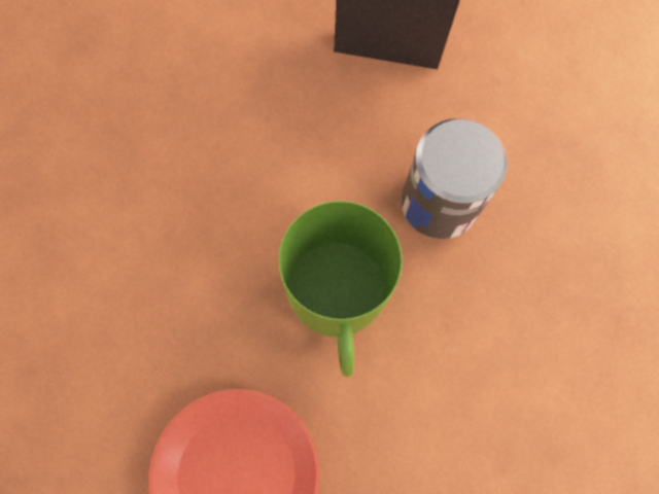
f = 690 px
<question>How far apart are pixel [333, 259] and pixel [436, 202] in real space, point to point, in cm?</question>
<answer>12.2</answer>
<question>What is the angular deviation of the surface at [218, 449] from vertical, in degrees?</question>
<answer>90</answer>
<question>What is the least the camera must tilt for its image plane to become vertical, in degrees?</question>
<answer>74</answer>
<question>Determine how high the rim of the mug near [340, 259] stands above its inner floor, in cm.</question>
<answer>10.5</answer>
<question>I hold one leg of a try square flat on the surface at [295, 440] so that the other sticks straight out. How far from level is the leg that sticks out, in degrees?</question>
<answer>53</answer>
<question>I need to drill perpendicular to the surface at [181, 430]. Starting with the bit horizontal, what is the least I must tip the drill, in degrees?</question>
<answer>52</answer>
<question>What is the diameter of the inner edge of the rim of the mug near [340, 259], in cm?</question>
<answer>9.2</answer>
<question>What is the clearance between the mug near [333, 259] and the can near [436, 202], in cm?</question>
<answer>4.5</answer>
